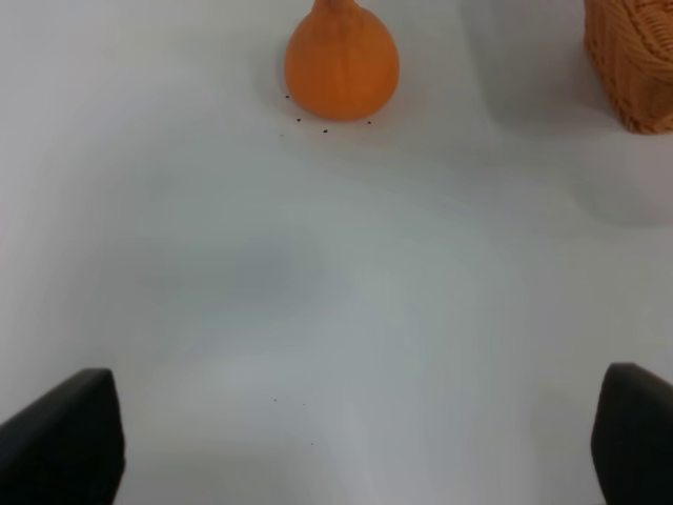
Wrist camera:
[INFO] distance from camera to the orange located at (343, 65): 0.435 m.
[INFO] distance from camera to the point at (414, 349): 0.378 m.
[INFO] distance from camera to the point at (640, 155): 0.449 m.
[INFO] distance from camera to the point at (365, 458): 0.347 m.
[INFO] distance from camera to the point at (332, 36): 0.425 m.
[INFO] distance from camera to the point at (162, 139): 0.477 m.
